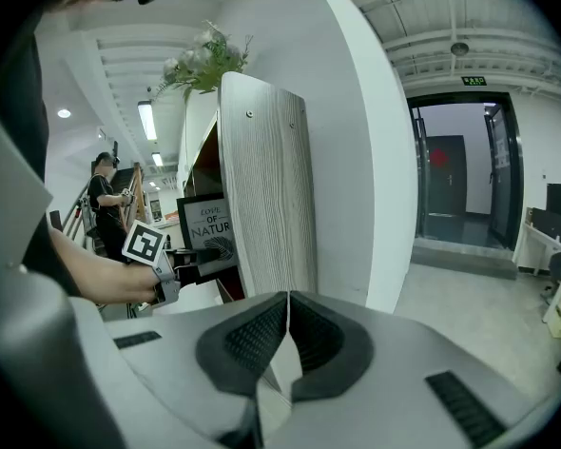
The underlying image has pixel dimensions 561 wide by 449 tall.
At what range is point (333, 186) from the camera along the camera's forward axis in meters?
0.19

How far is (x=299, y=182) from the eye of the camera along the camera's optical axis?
0.19 metres

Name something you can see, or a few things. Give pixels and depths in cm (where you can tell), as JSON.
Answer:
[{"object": "doorway", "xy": [456, 174]}, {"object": "white pillar", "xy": [362, 144], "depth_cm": 14.3}]

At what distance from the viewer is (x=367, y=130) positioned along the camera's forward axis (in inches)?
5.24

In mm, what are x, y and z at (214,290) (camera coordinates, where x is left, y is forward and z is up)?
(351, 696, -351)

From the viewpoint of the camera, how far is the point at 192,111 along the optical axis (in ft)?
3.24

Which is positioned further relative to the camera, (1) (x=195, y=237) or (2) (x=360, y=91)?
(1) (x=195, y=237)

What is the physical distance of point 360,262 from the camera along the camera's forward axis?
181 mm

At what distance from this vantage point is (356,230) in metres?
0.18

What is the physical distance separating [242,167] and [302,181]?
9.1 cm

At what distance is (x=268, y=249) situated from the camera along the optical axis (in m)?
0.17

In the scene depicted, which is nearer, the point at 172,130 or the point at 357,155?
the point at 357,155

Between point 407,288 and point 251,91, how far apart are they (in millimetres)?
1980

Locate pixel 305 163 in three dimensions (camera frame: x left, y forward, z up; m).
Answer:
(-0.037, 0.198, 0.090)

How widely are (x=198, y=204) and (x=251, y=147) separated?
241mm

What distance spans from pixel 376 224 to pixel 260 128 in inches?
7.15

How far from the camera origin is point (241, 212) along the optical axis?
5.81 inches

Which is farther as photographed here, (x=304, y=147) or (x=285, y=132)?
(x=304, y=147)
